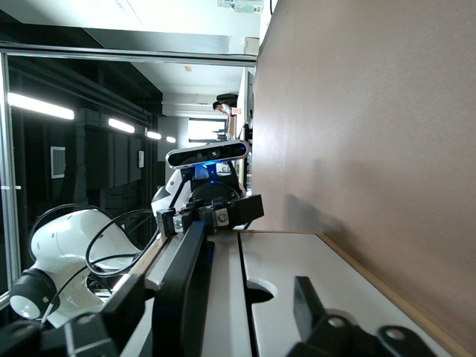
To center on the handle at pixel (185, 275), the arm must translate left.
